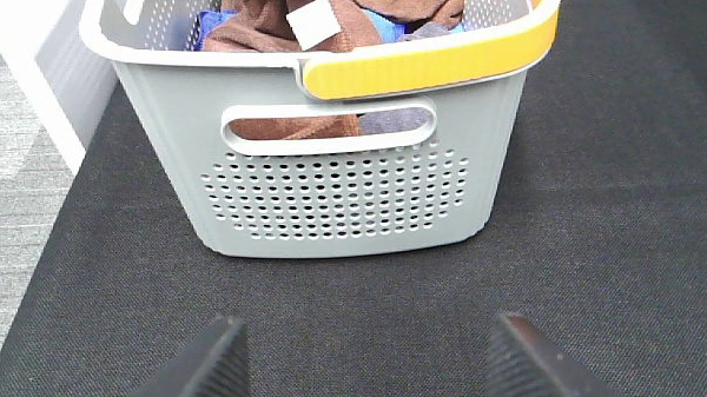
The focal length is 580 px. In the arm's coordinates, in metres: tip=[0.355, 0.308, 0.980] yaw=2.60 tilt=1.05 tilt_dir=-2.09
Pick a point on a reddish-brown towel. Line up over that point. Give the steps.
Reddish-brown towel: at (298, 1)
Where the gripper would land: below the image
Offset right in the image ≈ -0.048 m
Offset up in the image ≈ 0.326 m
Image right, in the arm's axes = (cos(yaw), sin(yaw)) = (cos(2.60), sin(2.60)) = (-0.857, 0.516)
Image up, in the arm's axes = (-sin(yaw), cos(yaw)) = (-0.516, -0.857)
Move = offset right · image right + offset up · image up = -0.048 · (-0.857, 0.516) + 0.326 · (-0.516, -0.857) = (-0.127, -0.304) m
Target = tip + move = (0.355, 0.308) + (-0.127, -0.304) = (0.228, 0.004) m
Distance to move = √((-0.127)² + (-0.304)²) = 0.329 m
Already lined up (within 0.02 m)? 0.329 ≥ 0.02, so no
